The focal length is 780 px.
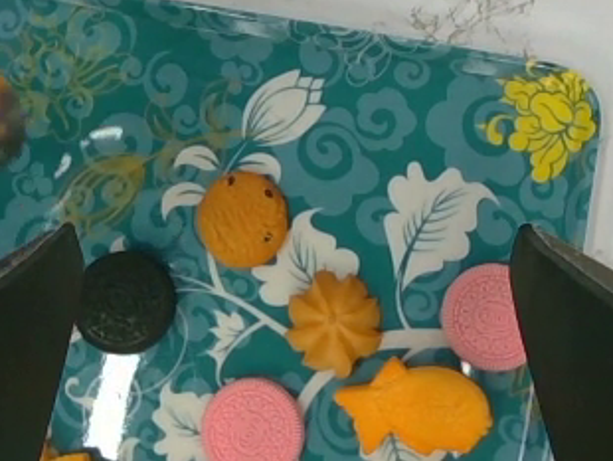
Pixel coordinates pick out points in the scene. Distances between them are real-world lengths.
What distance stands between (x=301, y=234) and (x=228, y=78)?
0.082 meters

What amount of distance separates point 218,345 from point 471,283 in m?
0.114

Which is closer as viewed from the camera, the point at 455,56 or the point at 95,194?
the point at 455,56

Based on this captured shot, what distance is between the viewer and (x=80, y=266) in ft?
0.511

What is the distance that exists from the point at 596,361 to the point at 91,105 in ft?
1.002

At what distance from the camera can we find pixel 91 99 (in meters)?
0.369

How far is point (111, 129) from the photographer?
1.201 ft

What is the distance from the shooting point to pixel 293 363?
0.347m

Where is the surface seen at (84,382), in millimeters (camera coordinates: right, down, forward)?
(-101, 68, 358)

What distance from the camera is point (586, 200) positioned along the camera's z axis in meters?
0.325

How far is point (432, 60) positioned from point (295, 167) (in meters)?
0.079

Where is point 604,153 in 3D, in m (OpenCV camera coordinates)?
(0.132, -0.035, 0.342)

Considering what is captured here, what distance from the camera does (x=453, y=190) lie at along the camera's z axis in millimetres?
345

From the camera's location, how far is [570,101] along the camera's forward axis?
1.116ft

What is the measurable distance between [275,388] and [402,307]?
6.5 centimetres

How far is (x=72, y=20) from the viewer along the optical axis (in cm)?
37.4

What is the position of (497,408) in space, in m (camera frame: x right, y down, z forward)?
(0.080, 0.074, 0.336)

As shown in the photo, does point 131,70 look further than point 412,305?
Yes

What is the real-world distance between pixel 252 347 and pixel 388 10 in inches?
6.60

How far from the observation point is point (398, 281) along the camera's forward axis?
13.57 inches

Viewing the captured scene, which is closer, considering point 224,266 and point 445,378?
point 445,378
